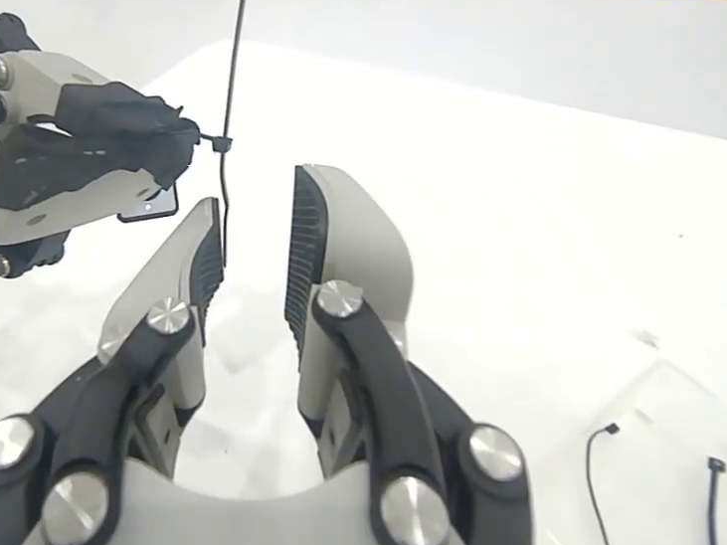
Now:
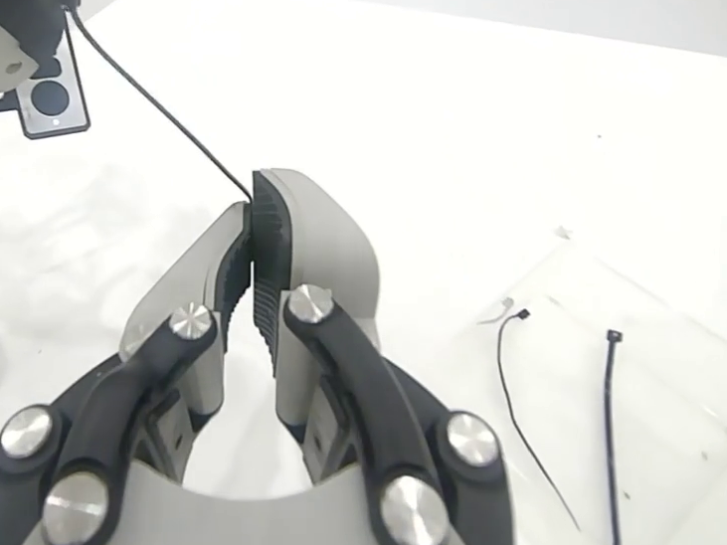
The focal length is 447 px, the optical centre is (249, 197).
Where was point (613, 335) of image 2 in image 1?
[715, 464]
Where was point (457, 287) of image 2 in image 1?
[539, 393]
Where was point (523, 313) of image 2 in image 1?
[612, 427]
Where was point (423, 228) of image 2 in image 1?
[496, 323]
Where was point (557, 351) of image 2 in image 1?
[655, 478]
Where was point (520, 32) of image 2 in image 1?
[589, 119]
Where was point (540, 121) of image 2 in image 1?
[617, 216]
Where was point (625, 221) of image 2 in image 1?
[720, 334]
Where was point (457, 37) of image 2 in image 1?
[523, 120]
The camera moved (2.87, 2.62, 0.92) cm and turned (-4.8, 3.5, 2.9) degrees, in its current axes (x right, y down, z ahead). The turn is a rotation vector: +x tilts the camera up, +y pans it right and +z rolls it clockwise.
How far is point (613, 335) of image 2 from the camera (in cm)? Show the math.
Same point in image 1: (715, 464)
Lens distortion: small
Without the rotation = (715, 464) rotated by (4.8, -3.5, -2.9) degrees = (655, 382)
Parallax in y = 382 - 335 = 47 px
Pixels from centre = 382 - 197 = 185 px
Depth = (focal length * move down - pixels from centre * move ahead) / parallax = (447 * 2.62 - 185 * 0.92) / 47 = (1171.14 - 170.2) / 47 = 1000.94 / 47 = 21.3 cm
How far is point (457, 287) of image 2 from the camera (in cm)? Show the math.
Same point in image 1: (539, 393)
Lens distortion: small
Without the rotation = (539, 393) rotated by (4.8, -3.5, -2.9) degrees = (502, 331)
Parallax in x = 502 - 457 = 45 px
Pixels from centre = 502 - 249 = 253 px
Depth = (focal length * move right - pixels from centre * move ahead) / parallax = (447 * 2.87 - 253 * 0.92) / 45 = (1282.89 - 232.76) / 45 = 1050.13 / 45 = 23.3 cm
